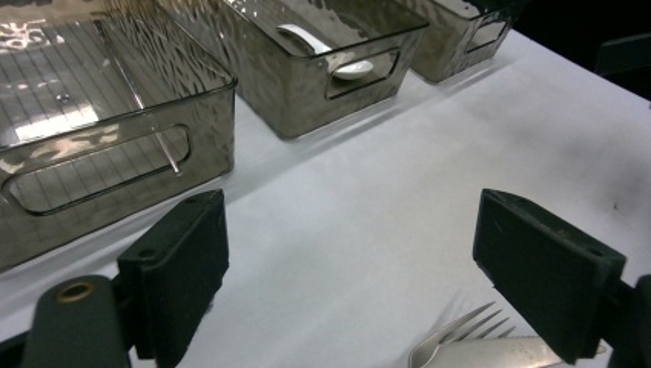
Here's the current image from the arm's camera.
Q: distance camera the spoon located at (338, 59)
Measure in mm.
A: 240 millimeters
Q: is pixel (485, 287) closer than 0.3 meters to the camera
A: yes
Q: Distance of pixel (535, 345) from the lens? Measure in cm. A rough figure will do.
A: 21 centimeters
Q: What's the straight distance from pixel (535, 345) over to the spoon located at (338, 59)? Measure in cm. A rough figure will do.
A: 23 centimeters
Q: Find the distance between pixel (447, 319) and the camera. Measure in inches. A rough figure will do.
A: 8 inches
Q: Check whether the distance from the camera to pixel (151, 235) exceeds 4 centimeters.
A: yes
